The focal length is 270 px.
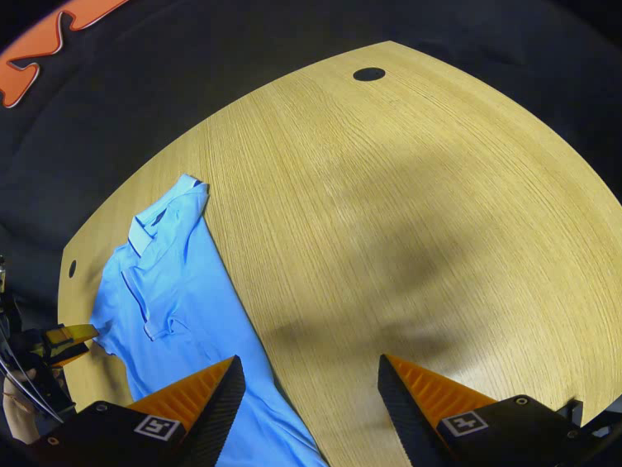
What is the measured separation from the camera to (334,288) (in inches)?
8.91

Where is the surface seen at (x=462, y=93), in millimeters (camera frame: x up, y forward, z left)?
(223, 272, -209)

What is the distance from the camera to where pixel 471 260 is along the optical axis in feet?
0.627

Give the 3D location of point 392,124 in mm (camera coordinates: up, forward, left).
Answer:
(153, 289, -101)

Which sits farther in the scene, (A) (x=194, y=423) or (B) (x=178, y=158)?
(B) (x=178, y=158)

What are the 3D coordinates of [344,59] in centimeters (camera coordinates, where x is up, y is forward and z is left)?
(38.8, 40.6, -6.8)

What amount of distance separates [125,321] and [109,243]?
0.228 metres

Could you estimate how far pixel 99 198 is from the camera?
53.1 cm

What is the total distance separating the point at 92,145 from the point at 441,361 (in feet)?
2.292

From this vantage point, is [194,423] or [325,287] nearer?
[194,423]

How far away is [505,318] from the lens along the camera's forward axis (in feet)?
0.521

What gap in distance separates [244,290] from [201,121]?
0.440 metres

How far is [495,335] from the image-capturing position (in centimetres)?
15.6

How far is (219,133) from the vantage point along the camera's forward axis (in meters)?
0.428

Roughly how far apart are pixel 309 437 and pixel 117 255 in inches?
17.67

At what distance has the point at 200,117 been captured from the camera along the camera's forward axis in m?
0.475

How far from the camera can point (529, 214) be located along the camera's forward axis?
0.603 feet

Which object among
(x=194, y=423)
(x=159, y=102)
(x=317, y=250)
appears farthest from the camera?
(x=159, y=102)

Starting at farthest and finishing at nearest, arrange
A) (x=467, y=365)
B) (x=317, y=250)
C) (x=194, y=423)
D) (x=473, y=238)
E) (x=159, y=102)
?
(x=159, y=102)
(x=317, y=250)
(x=473, y=238)
(x=467, y=365)
(x=194, y=423)

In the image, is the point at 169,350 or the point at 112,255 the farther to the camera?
the point at 112,255

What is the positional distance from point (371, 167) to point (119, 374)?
49.9 cm

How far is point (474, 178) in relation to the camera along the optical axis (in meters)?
0.221

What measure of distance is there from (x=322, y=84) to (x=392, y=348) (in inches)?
17.36
